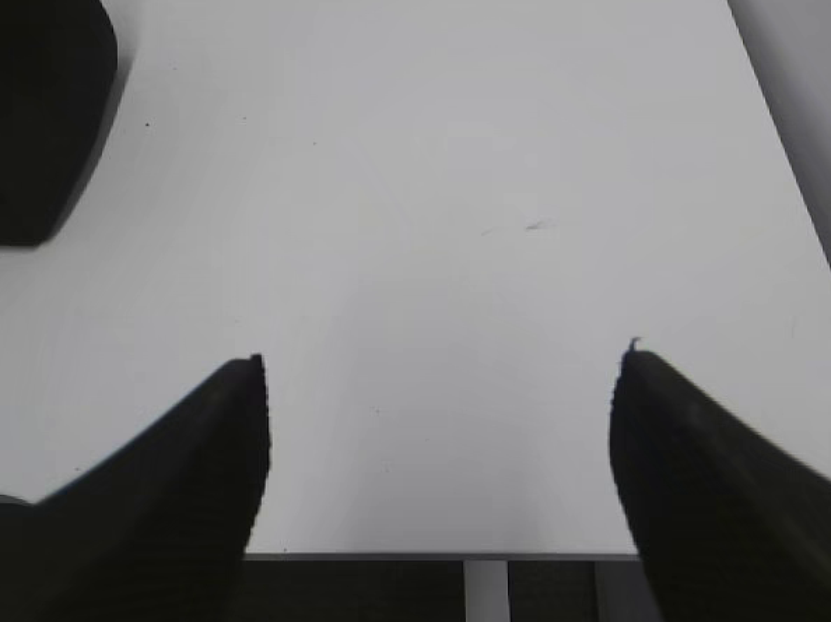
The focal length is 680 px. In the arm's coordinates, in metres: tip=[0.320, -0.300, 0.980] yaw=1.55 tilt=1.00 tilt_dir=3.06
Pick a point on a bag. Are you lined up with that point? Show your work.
Bag: at (49, 97)
Going straight down, the gripper lands at: (393, 592)
Error right in the image ≈ -0.185 m
Error up in the image ≈ 0.228 m
Image right, in the arm's axes = (cos(yaw), sin(yaw)) = (cos(1.55), sin(1.55)) = (0.021, 1.000)
Image up, in the arm's axes = (-sin(yaw), cos(yaw)) = (-1.000, 0.021)
Move = error right * image right + error up * image up = -0.185 * (0.021, 1.000) + 0.228 * (-1.000, 0.021) = (-0.232, -0.180) m
Goal = tip + move = (0.320, -0.300) + (-0.232, -0.180) = (0.088, -0.480) m
Length of the move = sqrt((-0.232)^2 + (-0.180)^2) = 0.294 m
Lined up (within 0.02 m)? 0.294 >= 0.02, so no
